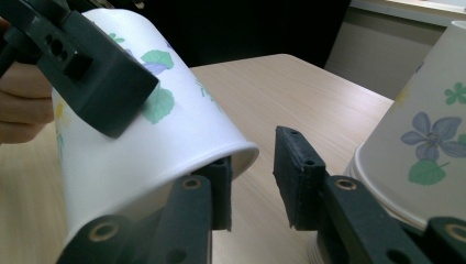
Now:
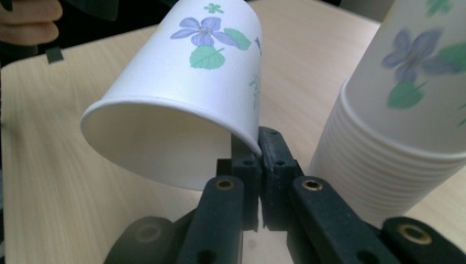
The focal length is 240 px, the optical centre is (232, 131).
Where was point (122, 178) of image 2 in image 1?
hidden
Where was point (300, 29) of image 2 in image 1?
[295, 86]
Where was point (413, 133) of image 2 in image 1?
[436, 210]
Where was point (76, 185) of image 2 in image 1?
[59, 237]
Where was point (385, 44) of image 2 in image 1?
[403, 122]
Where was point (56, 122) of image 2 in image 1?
[45, 163]
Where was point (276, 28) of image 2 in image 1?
[272, 84]
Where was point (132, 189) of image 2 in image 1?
hidden
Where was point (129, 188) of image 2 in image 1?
hidden
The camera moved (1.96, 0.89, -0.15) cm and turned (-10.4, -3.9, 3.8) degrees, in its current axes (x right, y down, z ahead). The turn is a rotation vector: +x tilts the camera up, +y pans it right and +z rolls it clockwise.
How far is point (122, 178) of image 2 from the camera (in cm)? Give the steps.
In image 1: hidden, so can't triangulate
Estimated depth ≈ 21.7 cm
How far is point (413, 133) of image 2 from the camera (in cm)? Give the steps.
In image 1: (436, 210)
Lens distortion: small
Corrected for the turn = (436, 210) rotated by (10.4, 3.9, -3.8) degrees = (461, 153)
Shift in x = 461 - 413 = 48 px
Pixels from centre = 461 - 232 = 229 px
Depth = (focal length · move right - pixels from centre · move ahead) / shift = (240 · 1.96 - 229 · (-0.15)) / 48 = (470.4 - (-34.35)) / 48 = 504.75 / 48 = 10.5 cm
